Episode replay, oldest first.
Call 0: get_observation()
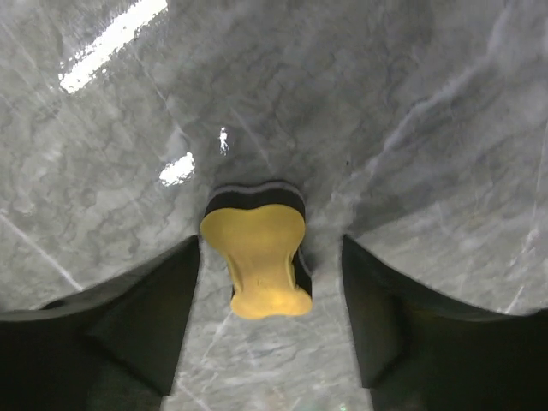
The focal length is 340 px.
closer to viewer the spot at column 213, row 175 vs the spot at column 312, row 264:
spot at column 213, row 175
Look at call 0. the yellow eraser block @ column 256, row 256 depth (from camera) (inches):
5
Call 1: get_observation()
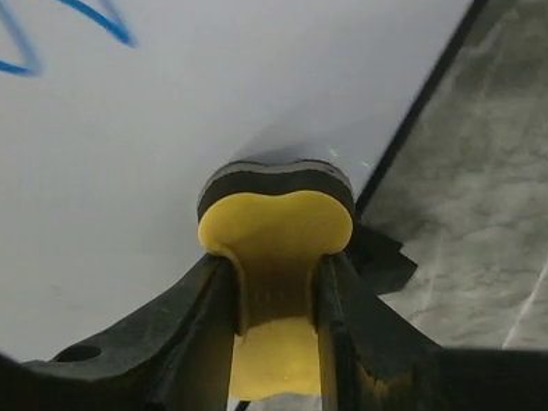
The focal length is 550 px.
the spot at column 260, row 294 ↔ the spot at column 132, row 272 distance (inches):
2
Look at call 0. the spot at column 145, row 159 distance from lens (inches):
5
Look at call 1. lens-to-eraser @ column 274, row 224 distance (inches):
5
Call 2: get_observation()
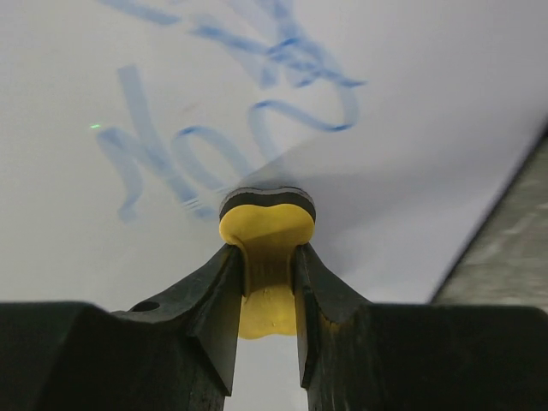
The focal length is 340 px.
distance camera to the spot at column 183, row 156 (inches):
6
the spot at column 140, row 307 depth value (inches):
3
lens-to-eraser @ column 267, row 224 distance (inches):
5
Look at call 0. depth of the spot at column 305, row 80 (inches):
4
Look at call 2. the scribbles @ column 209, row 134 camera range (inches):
5
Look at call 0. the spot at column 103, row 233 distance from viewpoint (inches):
6
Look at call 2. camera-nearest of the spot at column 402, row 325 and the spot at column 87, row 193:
spot at column 402, row 325
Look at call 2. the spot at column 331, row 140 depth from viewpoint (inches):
6
